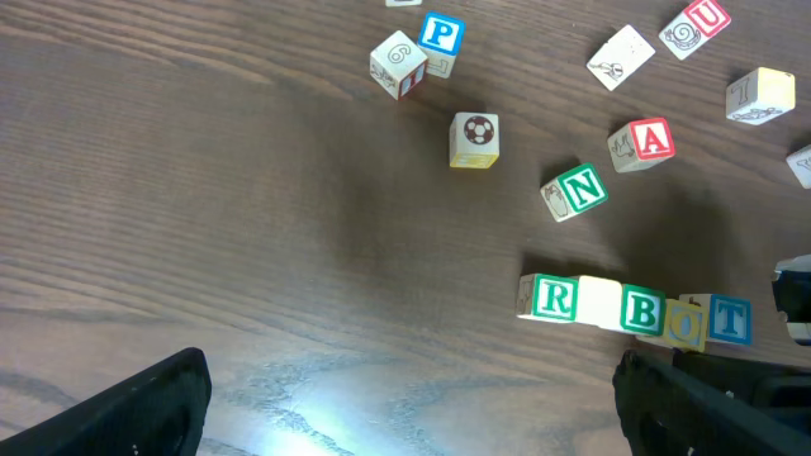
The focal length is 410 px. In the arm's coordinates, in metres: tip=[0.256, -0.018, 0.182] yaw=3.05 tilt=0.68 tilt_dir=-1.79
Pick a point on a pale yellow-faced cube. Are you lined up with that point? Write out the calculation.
Pale yellow-faced cube: pixel (762, 95)
Spot straight below the gripper: (377, 336)
Error right in the image ~ 0.285 m
Error up in the image ~ 0.181 m
Image right, in the arm's axes = (cos(yaw), sin(yaw)) = (cos(3.05), sin(3.05)) = (-0.996, 0.091)
Image up, in the arm's axes = (-sin(yaw), cos(yaw)) = (-0.091, -0.996)
Move = error right * image right + error up * image up = 0.285 * (-0.996, 0.091) + 0.181 * (-0.091, -0.996) = (-0.300, -0.154) m
Target = tip + move = (0.256, -0.018) + (-0.300, -0.154) = (-0.044, -0.172) m
Length of the move = sqrt((-0.300)**2 + (-0.154)**2) = 0.337 m
Lined up (within 0.02 m)? 0.337 >= 0.02, so no
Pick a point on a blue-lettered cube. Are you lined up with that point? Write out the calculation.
Blue-lettered cube: pixel (444, 29)
Spot straight below the gripper: (377, 336)
Error right in the image ~ 0.040 m
Error up in the image ~ 0.216 m
Image right, in the arm's axes = (cos(yaw), sin(yaw)) = (cos(3.05), sin(3.05)) = (-0.996, 0.091)
Image up, in the arm's axes = (-sin(yaw), cos(yaw)) = (-0.091, -0.996)
Move = error right * image right + error up * image up = 0.040 * (-0.996, 0.091) + 0.216 * (-0.091, -0.996) = (-0.059, -0.211) m
Target = tip + move = (0.256, -0.018) + (-0.059, -0.211) = (0.197, -0.229) m
Length of the move = sqrt((-0.059)**2 + (-0.211)**2) = 0.219 m
Lined up (within 0.02 m)? 0.219 >= 0.02, so no
